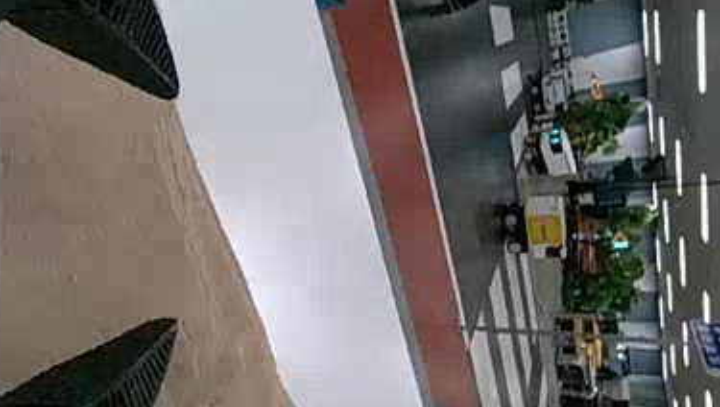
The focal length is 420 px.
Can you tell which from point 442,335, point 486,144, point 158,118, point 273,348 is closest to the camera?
point 158,118

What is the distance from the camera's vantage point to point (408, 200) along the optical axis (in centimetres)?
301.9

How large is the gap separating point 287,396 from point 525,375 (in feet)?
19.671

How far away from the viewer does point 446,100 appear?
3850 millimetres

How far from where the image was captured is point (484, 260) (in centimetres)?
448.5

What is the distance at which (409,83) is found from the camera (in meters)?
3.089

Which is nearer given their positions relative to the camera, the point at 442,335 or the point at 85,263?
the point at 85,263

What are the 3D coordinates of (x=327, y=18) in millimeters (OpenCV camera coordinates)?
(-175, -986, 2211)

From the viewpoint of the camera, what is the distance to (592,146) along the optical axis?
8.030m

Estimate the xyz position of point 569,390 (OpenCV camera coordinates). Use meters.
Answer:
(3.736, 3.352, 7.468)

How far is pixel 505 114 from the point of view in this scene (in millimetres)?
6198

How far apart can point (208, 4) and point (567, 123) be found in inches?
354.50

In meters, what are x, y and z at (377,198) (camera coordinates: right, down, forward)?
(0.109, -0.030, 2.689)

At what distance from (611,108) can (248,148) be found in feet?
30.774

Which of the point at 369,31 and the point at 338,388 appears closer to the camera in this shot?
the point at 338,388

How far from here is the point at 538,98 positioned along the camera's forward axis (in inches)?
345.63

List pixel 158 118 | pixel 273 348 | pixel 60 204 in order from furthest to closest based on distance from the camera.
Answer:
pixel 273 348
pixel 158 118
pixel 60 204

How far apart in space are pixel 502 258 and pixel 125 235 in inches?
205.11

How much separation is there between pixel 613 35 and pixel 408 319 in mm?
12086

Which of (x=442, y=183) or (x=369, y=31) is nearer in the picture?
(x=369, y=31)

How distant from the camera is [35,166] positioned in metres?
0.244

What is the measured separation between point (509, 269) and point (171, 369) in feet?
18.319

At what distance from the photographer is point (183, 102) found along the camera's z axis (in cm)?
33.9
